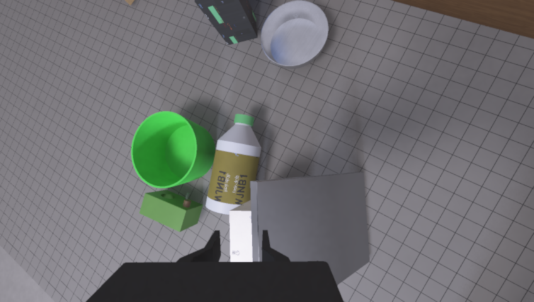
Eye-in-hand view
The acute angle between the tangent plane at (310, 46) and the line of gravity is 90°.
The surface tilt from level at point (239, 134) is 40°.
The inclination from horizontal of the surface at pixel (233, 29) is 90°.
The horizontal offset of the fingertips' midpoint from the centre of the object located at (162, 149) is 194 mm.
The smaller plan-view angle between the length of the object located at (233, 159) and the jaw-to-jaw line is 79°.
